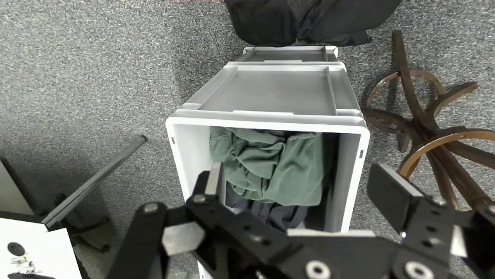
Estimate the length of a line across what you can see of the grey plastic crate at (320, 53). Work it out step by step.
Real size ≈ 37.6 cm
Opposite edges: (243, 54), (337, 53)
Size in the image = √((337 − 243)² + (54 − 53)²) = 94 px
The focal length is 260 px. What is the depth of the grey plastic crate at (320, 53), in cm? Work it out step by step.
Distance = focal length × real size ÷ size in the image = 260 × 37.6 ÷ 94 = 104.0 cm
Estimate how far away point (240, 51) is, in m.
1.177
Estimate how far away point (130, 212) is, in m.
1.936
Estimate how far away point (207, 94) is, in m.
0.657
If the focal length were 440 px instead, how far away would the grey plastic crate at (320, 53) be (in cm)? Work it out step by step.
Distance = focal length × real size ÷ size in the image = 440 × 37.6 ÷ 94 = 176.0 cm
